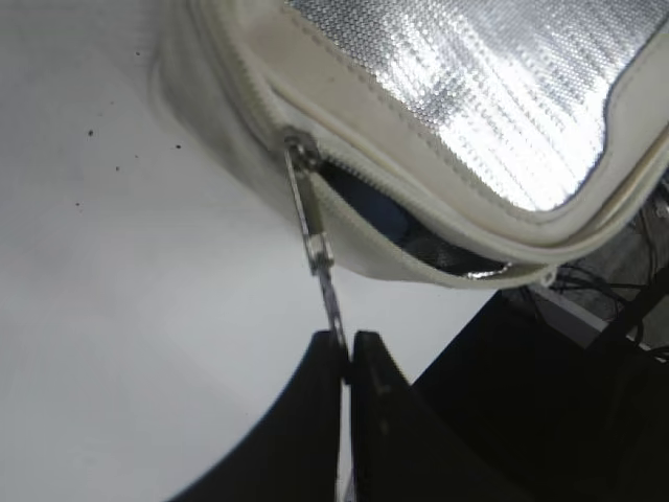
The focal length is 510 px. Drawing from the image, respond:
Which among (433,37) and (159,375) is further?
(159,375)

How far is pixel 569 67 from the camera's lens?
14.3cm

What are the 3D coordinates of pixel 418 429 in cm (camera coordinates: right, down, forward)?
(1.3, 3.0, 7.9)

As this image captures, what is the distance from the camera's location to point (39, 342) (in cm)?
22.3

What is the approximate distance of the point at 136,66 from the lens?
9.04 inches

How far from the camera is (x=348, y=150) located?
0.12m

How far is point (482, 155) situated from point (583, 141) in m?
0.03

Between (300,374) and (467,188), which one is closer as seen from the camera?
(300,374)

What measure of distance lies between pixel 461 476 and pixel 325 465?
0.70 inches

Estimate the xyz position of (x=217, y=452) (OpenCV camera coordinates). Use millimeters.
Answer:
(-58, 108, 256)

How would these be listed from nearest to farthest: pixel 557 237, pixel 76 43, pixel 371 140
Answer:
pixel 371 140 < pixel 557 237 < pixel 76 43

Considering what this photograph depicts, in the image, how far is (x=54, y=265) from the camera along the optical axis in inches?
8.79

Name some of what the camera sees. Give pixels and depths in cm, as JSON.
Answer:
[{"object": "cream zipper", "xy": [438, 225], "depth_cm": 12.8}]

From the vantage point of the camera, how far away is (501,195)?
0.443ft

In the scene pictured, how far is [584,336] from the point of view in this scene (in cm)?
63.9

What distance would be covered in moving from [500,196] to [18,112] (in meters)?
0.20

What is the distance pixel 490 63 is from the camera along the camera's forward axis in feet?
0.44

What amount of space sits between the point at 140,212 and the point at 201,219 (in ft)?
0.09
